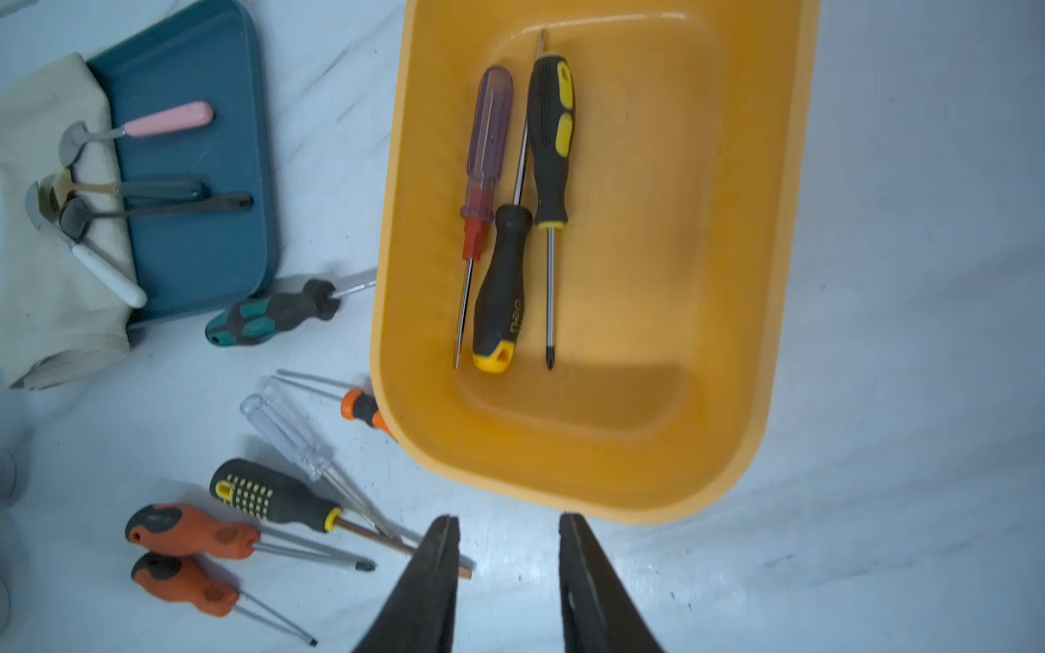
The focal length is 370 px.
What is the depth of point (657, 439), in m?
0.191
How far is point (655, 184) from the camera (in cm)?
19.7
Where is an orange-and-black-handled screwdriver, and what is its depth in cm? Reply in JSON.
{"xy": [172, 579], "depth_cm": 27.1}
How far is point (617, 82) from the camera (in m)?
0.203
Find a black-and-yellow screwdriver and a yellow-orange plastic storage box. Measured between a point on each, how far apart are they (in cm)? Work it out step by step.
Black-and-yellow screwdriver: at (549, 98), depth ~ 18.9 cm
Yellow-orange plastic storage box: at (626, 436), depth ~ 19.9 cm
Difference across the image ~ 17.1 cm
Depth difference = 19.9 - 18.9 = 1.0 cm
Distance = sqrt(difference across the image**2 + depth difference**2) = sqrt(17.1**2 + 1.0**2) = 17.1 cm
